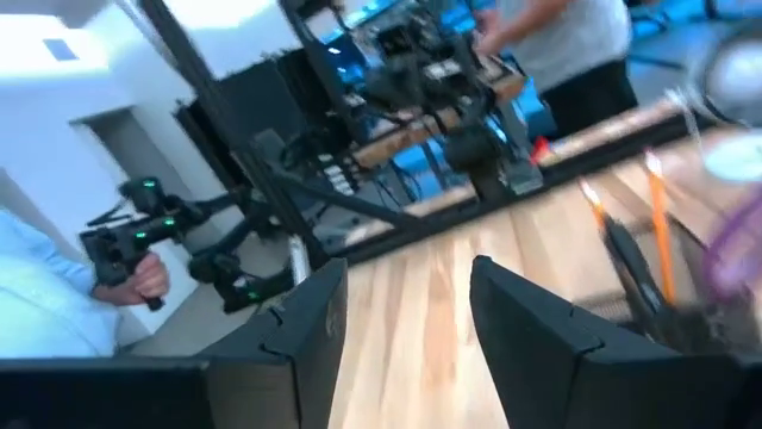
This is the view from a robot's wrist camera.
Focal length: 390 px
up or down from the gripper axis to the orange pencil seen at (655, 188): down
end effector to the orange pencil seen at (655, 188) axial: 7.9 in
